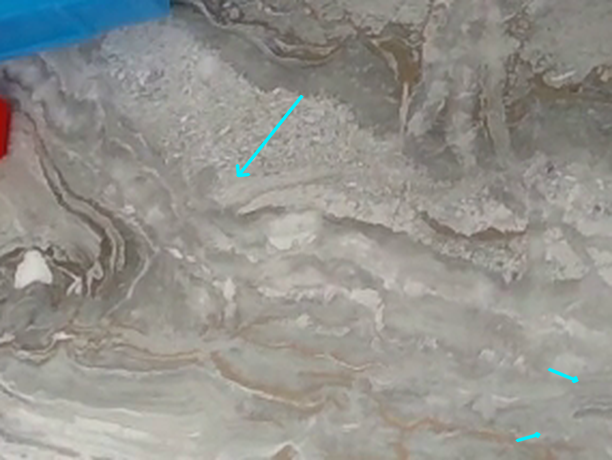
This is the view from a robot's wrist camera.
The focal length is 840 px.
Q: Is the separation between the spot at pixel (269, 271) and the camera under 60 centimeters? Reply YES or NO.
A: YES.
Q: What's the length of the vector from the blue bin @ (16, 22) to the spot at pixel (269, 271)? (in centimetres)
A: 16.2
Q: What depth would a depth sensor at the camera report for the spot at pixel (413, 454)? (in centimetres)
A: 31.9
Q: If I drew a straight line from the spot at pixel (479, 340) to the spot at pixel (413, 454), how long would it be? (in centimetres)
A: 4.8
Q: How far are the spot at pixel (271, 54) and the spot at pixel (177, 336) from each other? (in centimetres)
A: 13.1
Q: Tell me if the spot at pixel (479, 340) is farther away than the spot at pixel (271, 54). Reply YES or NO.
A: NO.
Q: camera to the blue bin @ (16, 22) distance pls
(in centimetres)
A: 36.9
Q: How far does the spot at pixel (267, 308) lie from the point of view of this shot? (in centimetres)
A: 35.2
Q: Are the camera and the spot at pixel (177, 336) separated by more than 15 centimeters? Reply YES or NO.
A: YES.
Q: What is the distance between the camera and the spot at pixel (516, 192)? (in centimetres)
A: 32.5
